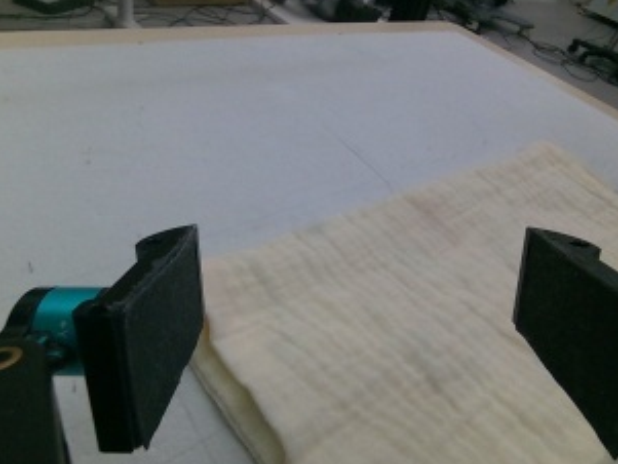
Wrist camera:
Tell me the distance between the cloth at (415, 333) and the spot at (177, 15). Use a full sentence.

The actual distance between the cloth at (415, 333) and the spot at (177, 15) is close to 2299 mm.

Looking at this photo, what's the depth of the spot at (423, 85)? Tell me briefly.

The spot at (423, 85) sits 397 mm from the camera.

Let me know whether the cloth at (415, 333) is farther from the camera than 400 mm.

no

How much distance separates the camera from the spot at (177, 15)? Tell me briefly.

The depth of the spot at (177, 15) is 2113 mm.

